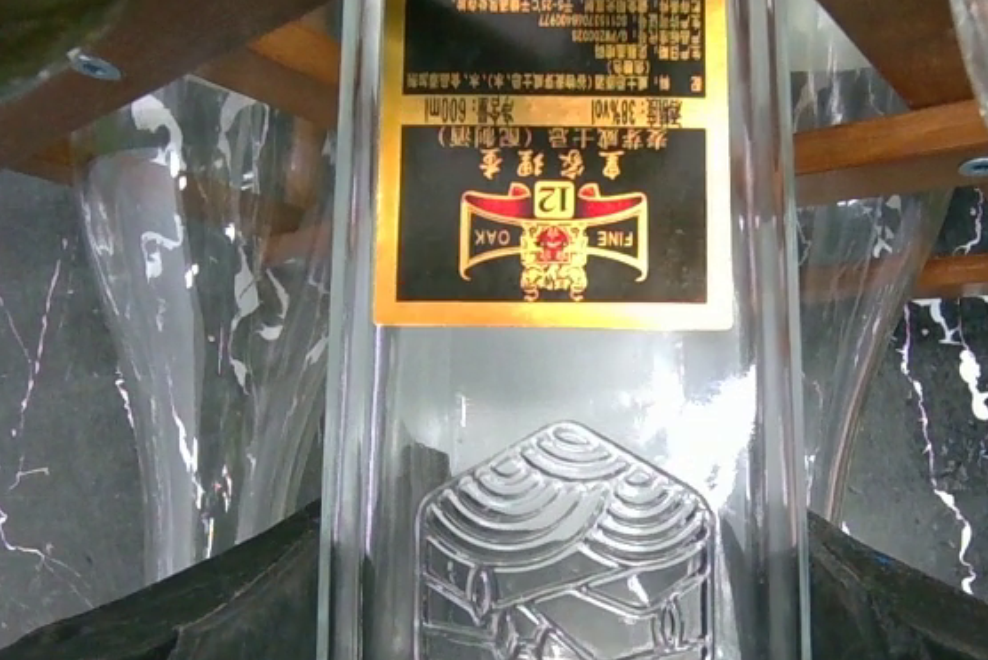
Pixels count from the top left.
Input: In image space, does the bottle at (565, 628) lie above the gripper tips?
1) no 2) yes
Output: 1
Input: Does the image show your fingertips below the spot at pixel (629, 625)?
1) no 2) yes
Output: 1
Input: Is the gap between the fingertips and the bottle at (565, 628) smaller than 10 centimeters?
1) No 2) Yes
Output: 2
